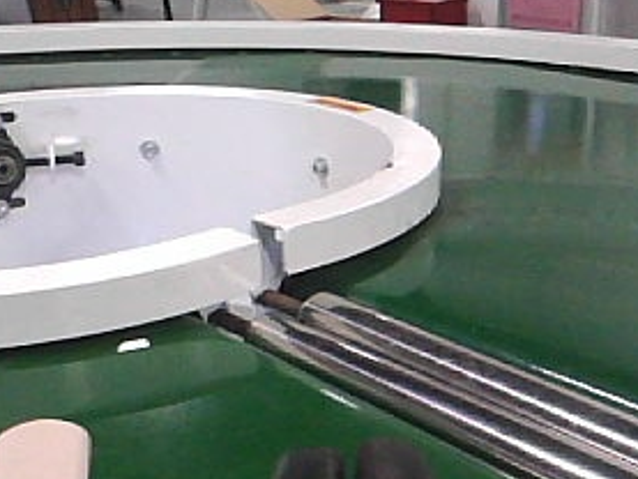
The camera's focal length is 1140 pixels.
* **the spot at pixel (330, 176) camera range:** 1066 millimetres.
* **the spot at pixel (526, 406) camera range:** 557 millimetres.
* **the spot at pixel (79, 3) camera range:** 2090 millimetres.
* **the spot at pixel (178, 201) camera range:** 1158 millimetres.
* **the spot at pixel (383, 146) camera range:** 956 millimetres.
